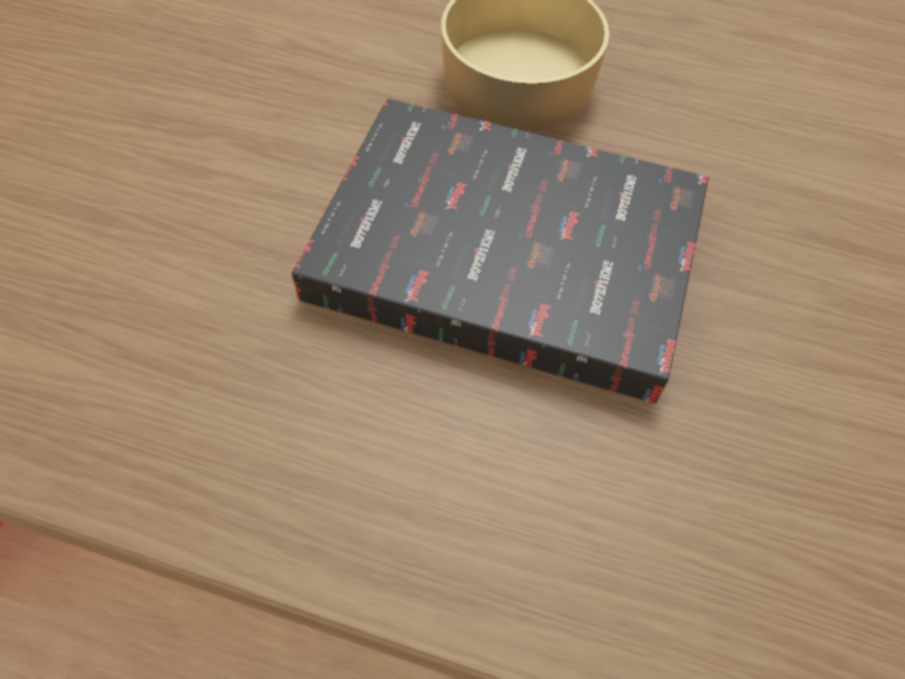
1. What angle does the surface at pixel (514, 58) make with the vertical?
90 deg
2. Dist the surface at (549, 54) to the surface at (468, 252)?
0.203 m
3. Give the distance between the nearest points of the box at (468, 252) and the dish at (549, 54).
0.021 m
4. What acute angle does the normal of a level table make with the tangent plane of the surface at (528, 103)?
4 deg
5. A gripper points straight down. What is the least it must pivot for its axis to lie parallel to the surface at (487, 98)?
4 deg
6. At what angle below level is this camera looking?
58 deg
